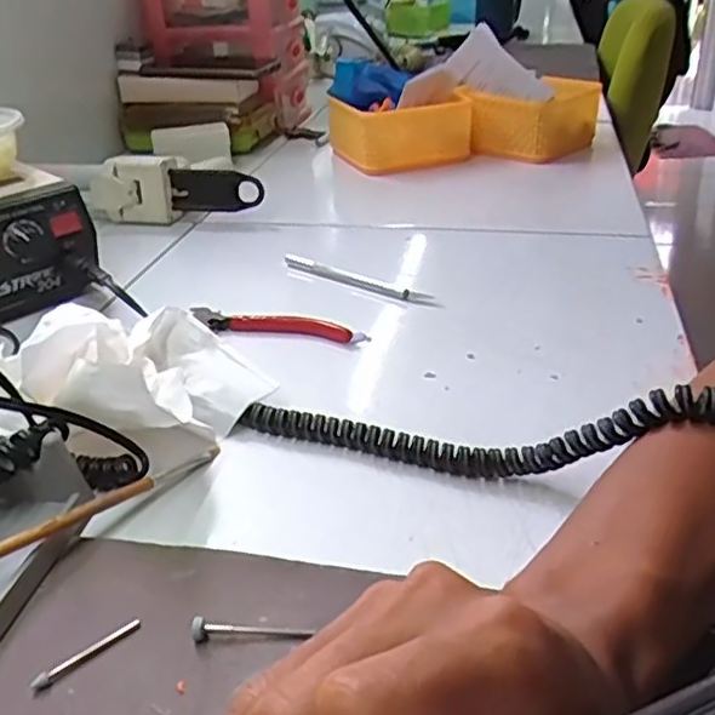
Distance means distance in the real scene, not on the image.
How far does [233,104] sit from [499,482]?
0.669 metres

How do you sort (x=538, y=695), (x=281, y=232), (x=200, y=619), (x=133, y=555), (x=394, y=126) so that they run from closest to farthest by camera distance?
1. (x=538, y=695)
2. (x=200, y=619)
3. (x=133, y=555)
4. (x=281, y=232)
5. (x=394, y=126)

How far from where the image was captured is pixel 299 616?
0.958ft

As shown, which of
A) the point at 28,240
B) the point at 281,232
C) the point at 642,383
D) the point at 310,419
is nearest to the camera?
the point at 310,419

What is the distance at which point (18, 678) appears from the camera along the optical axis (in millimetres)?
272

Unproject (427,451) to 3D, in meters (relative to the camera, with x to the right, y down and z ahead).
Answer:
(0.034, 0.046, 0.368)

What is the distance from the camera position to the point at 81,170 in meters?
0.676

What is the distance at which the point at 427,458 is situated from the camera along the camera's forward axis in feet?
1.208

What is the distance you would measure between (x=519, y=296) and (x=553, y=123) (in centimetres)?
36.8

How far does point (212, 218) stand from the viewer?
2.255 ft

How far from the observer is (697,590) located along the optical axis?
0.251m

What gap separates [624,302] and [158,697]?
0.397 m

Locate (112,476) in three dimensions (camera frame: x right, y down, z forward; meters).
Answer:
(-0.119, 0.058, 0.360)

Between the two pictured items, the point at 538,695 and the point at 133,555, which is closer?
the point at 538,695

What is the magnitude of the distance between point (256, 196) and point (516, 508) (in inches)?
16.59

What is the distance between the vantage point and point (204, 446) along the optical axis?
15.45 inches

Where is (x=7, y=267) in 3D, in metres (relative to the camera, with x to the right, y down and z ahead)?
(-0.242, -0.062, 0.515)

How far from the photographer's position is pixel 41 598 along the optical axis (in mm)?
306

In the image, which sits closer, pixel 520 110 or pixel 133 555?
pixel 133 555

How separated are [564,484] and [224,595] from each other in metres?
0.163

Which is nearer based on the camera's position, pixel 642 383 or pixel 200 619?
pixel 200 619

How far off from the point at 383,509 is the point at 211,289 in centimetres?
41.4

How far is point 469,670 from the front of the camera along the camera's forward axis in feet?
0.485
